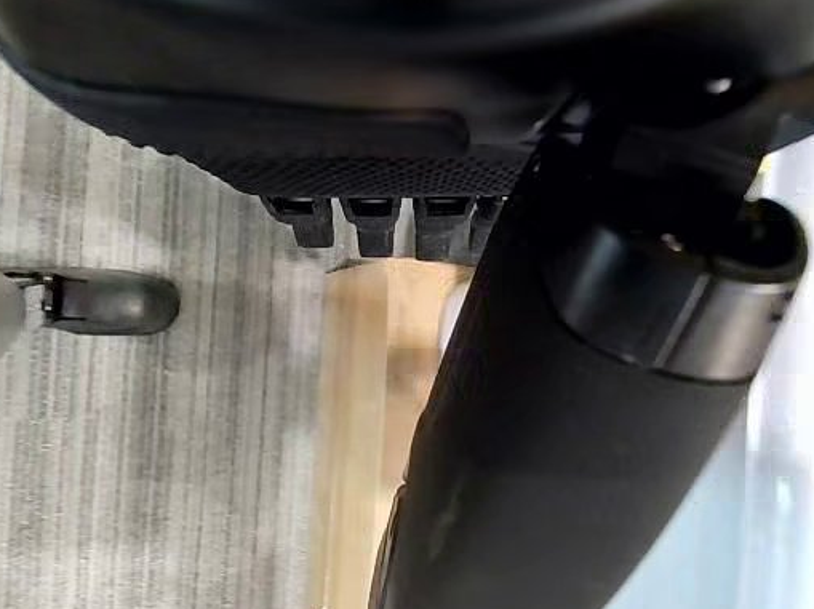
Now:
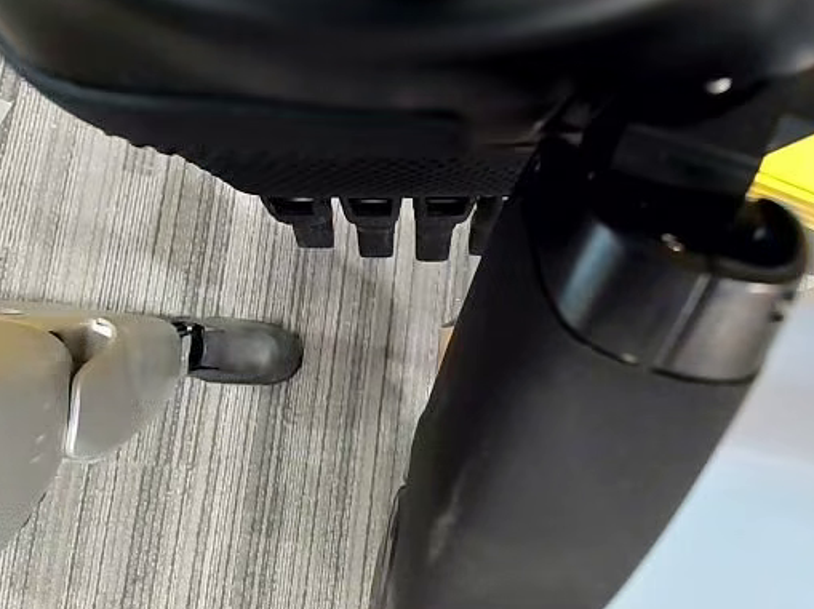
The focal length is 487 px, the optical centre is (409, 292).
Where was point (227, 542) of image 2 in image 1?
[115, 488]
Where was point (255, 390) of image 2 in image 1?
[131, 341]
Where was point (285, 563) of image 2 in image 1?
[177, 502]
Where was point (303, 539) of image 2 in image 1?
[194, 479]
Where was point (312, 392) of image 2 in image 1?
[193, 340]
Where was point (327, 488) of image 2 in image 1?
[215, 431]
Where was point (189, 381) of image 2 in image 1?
[56, 334]
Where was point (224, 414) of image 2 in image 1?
[99, 366]
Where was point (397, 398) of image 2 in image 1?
[283, 342]
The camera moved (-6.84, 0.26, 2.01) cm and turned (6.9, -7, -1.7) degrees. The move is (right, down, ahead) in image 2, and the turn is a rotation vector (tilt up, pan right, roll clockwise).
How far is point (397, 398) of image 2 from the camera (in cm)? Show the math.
Same point in image 1: (283, 342)
Lens distortion: small
Corrected for the turn = (283, 342) rotated by (-6.9, 7, 1.7) degrees = (341, 398)
Parallax in x = 341 - 397 = -56 px
Pixels from centre = 341 - 409 = -68 px
Depth = (focal length * move right - pixels from centre * move ahead) / parallax = (487 * (-6.84) - (-68) * 2.01) / (-56) = (-3331.08 - (-136.68)) / (-56) = -3194.4 / (-56) = 57.0 cm
